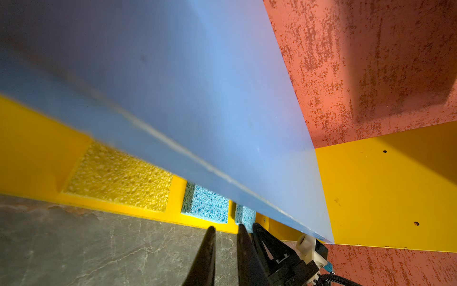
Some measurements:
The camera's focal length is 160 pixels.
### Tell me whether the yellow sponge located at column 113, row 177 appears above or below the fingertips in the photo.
above

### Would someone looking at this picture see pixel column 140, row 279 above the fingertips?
no

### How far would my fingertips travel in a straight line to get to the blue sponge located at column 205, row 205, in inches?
4.4 in

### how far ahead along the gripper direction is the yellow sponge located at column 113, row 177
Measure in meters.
0.036 m

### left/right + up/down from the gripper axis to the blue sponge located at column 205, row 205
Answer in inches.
1.1 in left, 2.7 in down

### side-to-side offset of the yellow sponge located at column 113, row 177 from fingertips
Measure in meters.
0.087 m left

